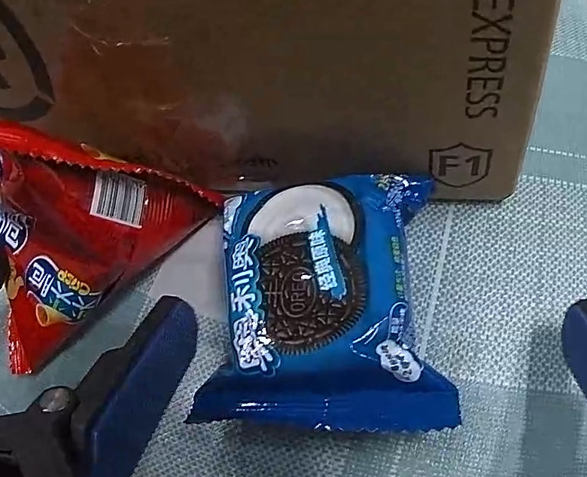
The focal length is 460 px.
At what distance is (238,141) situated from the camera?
0.147m

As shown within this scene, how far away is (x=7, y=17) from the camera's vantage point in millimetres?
115

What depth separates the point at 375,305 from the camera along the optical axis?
11.7 centimetres

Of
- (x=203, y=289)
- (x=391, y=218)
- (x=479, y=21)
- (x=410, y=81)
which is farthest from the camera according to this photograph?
(x=203, y=289)

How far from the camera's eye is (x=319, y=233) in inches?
5.17

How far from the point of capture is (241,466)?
12.9 centimetres

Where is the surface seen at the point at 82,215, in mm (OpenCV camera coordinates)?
(-66, -5, 134)

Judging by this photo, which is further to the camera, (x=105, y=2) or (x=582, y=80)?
(x=582, y=80)

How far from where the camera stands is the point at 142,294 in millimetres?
167

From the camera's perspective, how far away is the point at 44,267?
14.4 cm

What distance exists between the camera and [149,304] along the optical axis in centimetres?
16.4

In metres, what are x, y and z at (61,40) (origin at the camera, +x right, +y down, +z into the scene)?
(-0.075, -0.057, 0.120)

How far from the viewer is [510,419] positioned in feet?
0.383

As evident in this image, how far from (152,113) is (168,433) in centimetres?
10.3

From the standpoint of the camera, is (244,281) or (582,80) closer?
(244,281)

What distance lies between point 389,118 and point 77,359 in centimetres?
14.0

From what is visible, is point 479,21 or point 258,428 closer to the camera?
point 479,21

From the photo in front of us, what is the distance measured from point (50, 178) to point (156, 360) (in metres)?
0.063

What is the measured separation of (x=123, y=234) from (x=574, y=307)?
0.136 meters

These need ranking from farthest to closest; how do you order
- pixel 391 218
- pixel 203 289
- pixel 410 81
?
pixel 203 289
pixel 391 218
pixel 410 81

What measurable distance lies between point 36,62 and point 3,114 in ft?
0.160

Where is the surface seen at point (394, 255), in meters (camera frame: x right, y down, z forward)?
(0.028, 0.005, 0.125)
